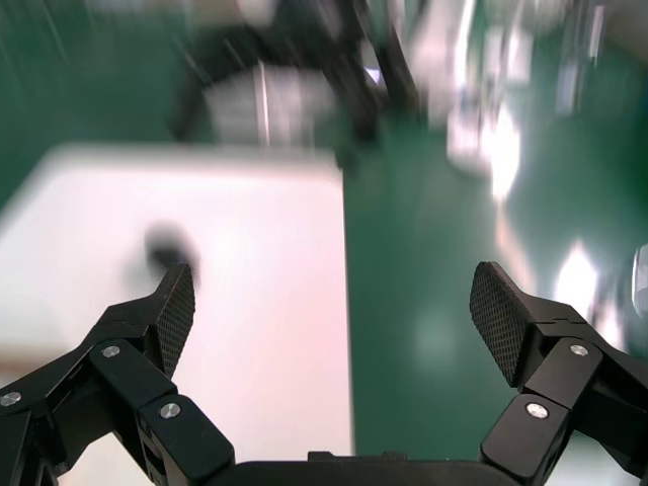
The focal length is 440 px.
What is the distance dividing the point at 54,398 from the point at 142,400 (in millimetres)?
21

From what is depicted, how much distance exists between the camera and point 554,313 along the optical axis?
0.412 ft

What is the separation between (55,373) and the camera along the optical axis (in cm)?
9.6

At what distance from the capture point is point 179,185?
48.7 centimetres

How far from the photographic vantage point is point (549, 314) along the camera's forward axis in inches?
4.93

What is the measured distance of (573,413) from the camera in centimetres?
9.0

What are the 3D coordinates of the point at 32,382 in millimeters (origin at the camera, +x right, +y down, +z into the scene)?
(-64, 31, 93)

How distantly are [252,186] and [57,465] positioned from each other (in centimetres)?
41.3

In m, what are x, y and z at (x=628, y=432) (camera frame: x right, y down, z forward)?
(0.068, 0.043, 0.100)

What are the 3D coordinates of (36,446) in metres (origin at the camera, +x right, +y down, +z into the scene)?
(-0.057, 0.040, 0.084)

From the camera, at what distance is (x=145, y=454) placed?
0.285 ft

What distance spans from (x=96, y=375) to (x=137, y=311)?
2.6 centimetres

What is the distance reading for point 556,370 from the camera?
9.8 cm

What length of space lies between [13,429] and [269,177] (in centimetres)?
43.3

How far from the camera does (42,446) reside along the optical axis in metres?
0.087

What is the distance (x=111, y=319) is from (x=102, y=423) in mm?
28

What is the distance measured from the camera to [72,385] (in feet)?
0.318
